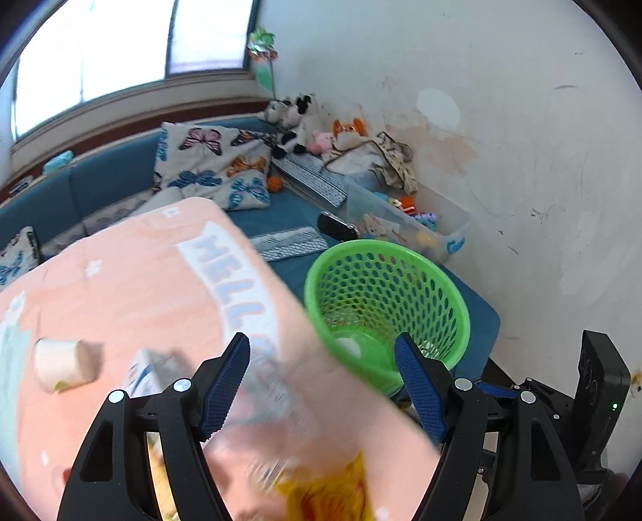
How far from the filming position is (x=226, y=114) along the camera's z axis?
121.4 cm

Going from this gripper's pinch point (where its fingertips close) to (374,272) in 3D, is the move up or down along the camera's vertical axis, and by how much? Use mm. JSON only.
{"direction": "up", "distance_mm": 35}

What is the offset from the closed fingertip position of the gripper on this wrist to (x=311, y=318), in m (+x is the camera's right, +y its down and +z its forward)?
(-0.010, 0.022, 0.175)

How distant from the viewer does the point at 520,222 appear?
0.64m

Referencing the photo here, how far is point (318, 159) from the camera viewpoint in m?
1.07

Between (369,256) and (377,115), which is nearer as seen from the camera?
(369,256)

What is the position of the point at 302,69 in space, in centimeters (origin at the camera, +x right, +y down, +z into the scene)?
(-10.3, -119.3, 108.4)

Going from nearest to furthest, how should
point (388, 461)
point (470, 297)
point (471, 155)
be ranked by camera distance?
point (388, 461), point (471, 155), point (470, 297)

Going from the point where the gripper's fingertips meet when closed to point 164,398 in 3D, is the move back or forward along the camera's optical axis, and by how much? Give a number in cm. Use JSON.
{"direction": "back", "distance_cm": 6.8}

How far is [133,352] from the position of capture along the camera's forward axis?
0.23 m

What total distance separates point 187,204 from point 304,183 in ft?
2.33

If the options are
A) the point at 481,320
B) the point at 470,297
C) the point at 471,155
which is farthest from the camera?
the point at 470,297

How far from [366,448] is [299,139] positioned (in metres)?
1.24

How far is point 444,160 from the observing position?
787 mm

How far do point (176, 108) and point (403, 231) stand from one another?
1.51 m

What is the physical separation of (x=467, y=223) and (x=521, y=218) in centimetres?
21.5

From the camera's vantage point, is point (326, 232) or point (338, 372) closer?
point (338, 372)

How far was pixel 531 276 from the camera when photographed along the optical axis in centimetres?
65.4

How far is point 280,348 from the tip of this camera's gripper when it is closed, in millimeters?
171

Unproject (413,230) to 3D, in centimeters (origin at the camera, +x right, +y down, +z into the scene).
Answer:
(28.5, -12.8, 70.5)

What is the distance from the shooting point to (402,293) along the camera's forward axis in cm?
48.7

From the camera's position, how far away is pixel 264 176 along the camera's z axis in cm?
115.0

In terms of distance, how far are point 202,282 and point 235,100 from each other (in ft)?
5.20

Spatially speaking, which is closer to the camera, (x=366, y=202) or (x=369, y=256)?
(x=369, y=256)

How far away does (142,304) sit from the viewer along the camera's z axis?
288mm

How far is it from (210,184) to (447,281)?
101.0cm

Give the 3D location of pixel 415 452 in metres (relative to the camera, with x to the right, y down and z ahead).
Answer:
(0.106, 0.199, 0.205)
